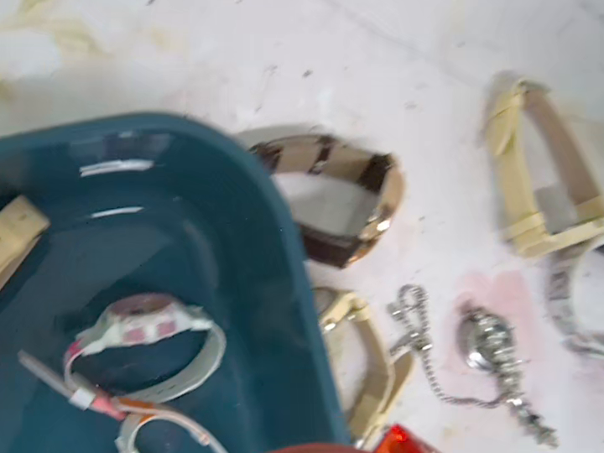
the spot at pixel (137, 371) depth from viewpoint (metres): 0.228
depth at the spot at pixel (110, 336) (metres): 0.203
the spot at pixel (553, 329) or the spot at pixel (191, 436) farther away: spot at pixel (553, 329)
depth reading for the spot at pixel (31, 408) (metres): 0.209
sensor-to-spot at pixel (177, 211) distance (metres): 0.244
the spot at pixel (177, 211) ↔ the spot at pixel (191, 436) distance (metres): 0.092
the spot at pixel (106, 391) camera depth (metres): 0.216
